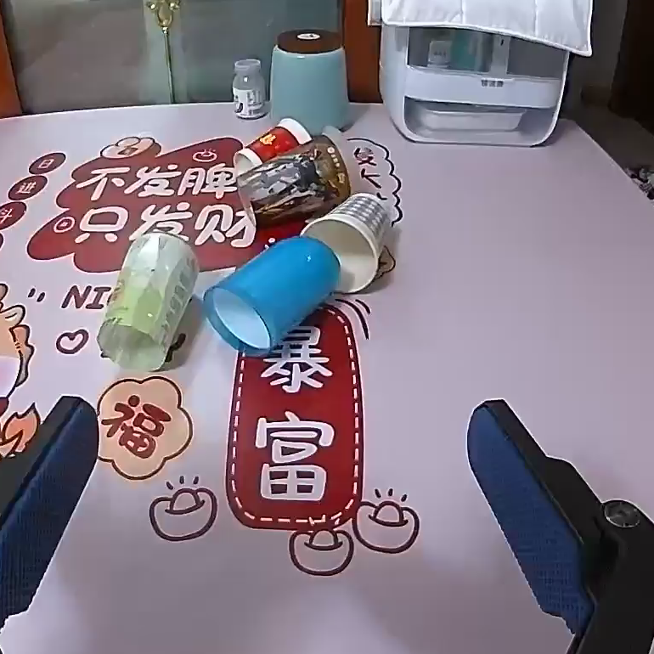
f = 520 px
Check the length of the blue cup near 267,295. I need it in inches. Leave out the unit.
4.5
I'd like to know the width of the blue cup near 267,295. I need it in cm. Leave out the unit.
6.3
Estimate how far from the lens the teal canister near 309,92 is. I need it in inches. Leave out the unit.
26.6
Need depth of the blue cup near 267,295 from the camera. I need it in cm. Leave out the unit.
38.6
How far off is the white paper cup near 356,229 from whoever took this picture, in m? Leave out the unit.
0.445
